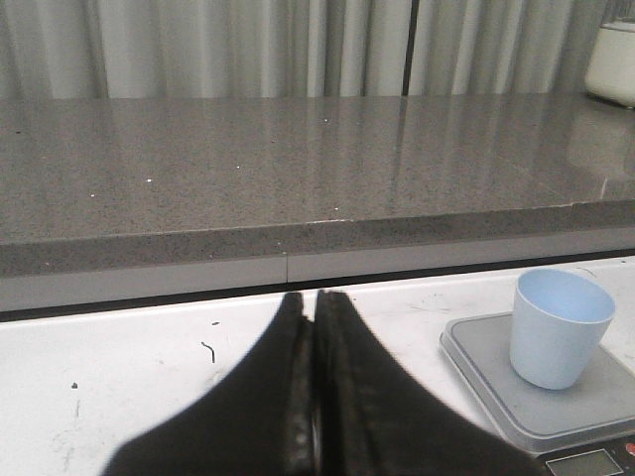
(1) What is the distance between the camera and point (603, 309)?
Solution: Around 0.391 metres
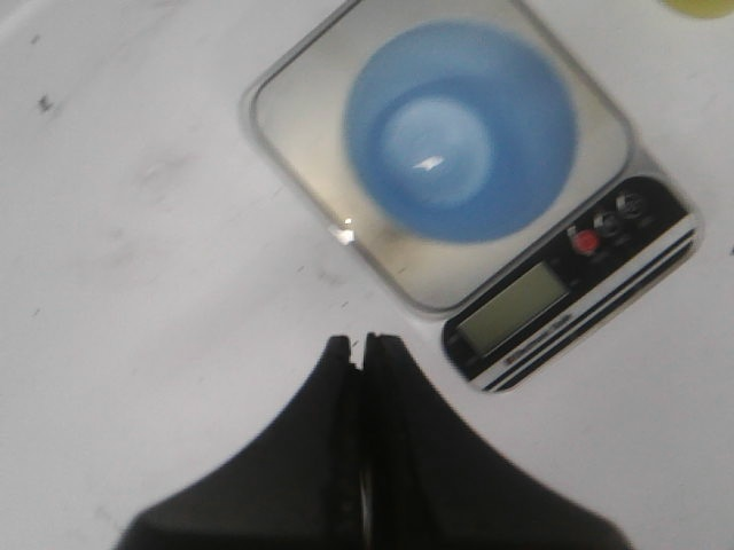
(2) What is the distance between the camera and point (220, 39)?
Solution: Around 0.298 metres
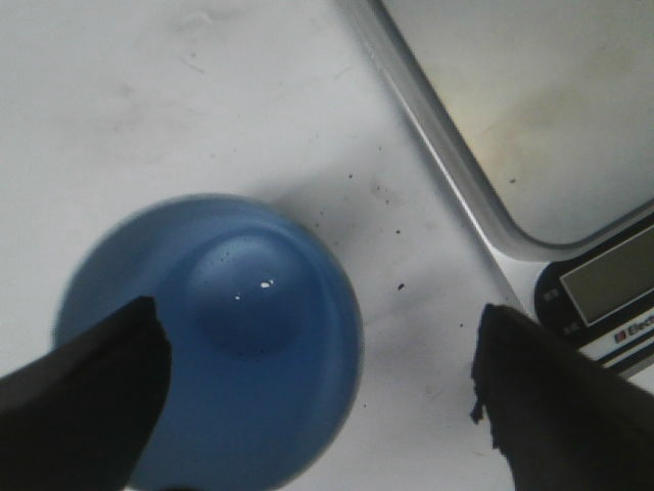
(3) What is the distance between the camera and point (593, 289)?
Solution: Around 0.190 metres
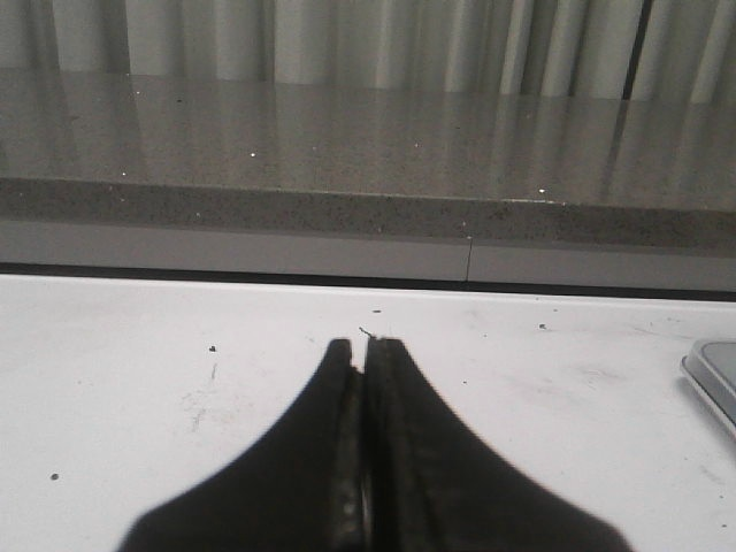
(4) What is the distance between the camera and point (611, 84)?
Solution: Around 1.100 metres
